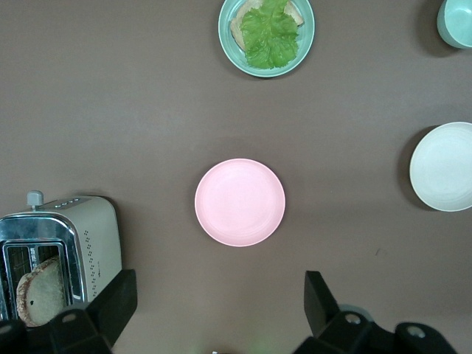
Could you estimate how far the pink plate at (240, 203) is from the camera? 0.648 meters
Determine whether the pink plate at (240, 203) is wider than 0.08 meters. Yes
